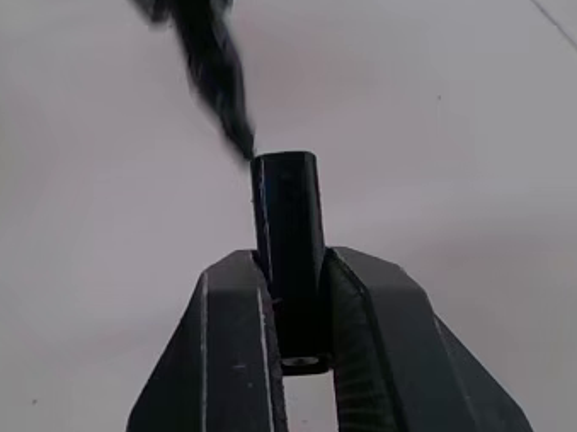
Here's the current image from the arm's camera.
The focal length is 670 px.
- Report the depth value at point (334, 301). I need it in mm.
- About 90 millimetres
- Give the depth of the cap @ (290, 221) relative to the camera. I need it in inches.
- About 4 inches
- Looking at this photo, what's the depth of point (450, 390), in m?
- About 0.07 metres
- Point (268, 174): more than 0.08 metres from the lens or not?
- Yes
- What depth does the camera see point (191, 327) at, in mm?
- About 74 millimetres
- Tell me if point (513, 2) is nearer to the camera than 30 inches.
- Yes
